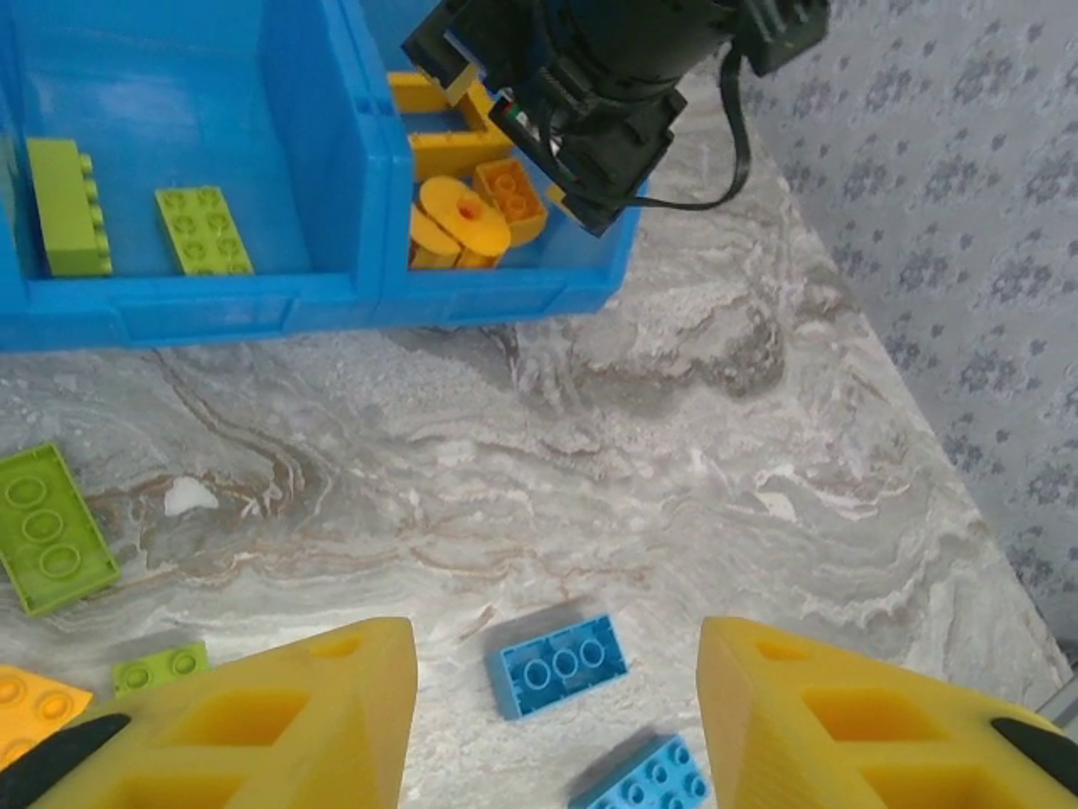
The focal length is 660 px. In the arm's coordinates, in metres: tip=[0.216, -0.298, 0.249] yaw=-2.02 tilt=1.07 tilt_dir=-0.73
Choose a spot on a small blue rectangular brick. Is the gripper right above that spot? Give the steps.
Small blue rectangular brick: at (560, 664)
Spot straight below the gripper: (298, 754)
Error right in the image ≈ 0.114 m
Error up in the image ≈ 0.043 m
Image right, in the arm's axes = (cos(yaw), sin(yaw)) = (cos(-2.02), sin(-2.02)) = (-0.434, -0.901)
Image up, in the arm's axes = (-sin(yaw), cos(yaw)) = (0.901, -0.434)
Move = error right * image right + error up * image up = 0.114 * (-0.434, -0.901) + 0.043 * (0.901, -0.434) = (-0.011, -0.121) m
Target = tip + move = (0.216, -0.298) + (-0.011, -0.121) = (0.205, -0.419) m
Length of the move = sqrt((-0.011)^2 + (-0.121)^2) = 0.121 m
Lined up (within 0.02 m)? 0.121 >= 0.02, so no
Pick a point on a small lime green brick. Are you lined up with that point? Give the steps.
Small lime green brick: at (160, 669)
Spot straight below the gripper: (298, 754)
Error right in the image ≈ -0.058 m
Error up in the image ≈ 0.025 m
Image right, in the arm's axes = (cos(yaw), sin(yaw)) = (cos(-2.02), sin(-2.02)) = (-0.434, -0.901)
Image up, in the arm's axes = (-sin(yaw), cos(yaw)) = (0.901, -0.434)
Move = error right * image right + error up * image up = -0.058 * (-0.434, -0.901) + 0.025 * (0.901, -0.434) = (0.048, 0.041) m
Target = tip + move = (0.216, -0.298) + (0.048, 0.041) = (0.264, -0.257) m
Length of the move = sqrt(0.048^2 + 0.041^2) = 0.063 m
Lined up (within 0.02 m)? 0.063 >= 0.02, so no
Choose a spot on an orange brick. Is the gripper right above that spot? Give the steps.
Orange brick: at (34, 700)
Spot straight below the gripper: (298, 754)
Error right in the image ≈ -0.094 m
Error up in the image ≈ 0.013 m
Image right, in the arm's axes = (cos(yaw), sin(yaw)) = (cos(-2.02), sin(-2.02)) = (-0.434, -0.901)
Image up, in the arm's axes = (-sin(yaw), cos(yaw)) = (0.901, -0.434)
Move = error right * image right + error up * image up = -0.094 * (-0.434, -0.901) + 0.013 * (0.901, -0.434) = (0.053, 0.079) m
Target = tip + move = (0.216, -0.298) + (0.053, 0.079) = (0.269, -0.219) m
Length of the move = sqrt(0.053^2 + 0.079^2) = 0.095 m
Lined up (within 0.02 m)? 0.095 >= 0.02, so no
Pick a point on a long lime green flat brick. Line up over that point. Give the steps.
Long lime green flat brick: at (51, 526)
Spot straight below the gripper: (298, 754)
Error right in the image ≈ -0.112 m
Error up in the image ≈ 0.076 m
Image right, in the arm's axes = (cos(yaw), sin(yaw)) = (cos(-2.02), sin(-2.02)) = (-0.434, -0.901)
Image up, in the arm's axes = (-sin(yaw), cos(yaw)) = (0.901, -0.434)
Move = error right * image right + error up * image up = -0.112 * (-0.434, -0.901) + 0.076 * (0.901, -0.434) = (0.117, 0.068) m
Target = tip + move = (0.216, -0.298) + (0.117, 0.068) = (0.333, -0.230) m
Length of the move = sqrt(0.117^2 + 0.068^2) = 0.135 m
Lined up before moving (within 0.02 m)? 0.135 >= 0.02, so no
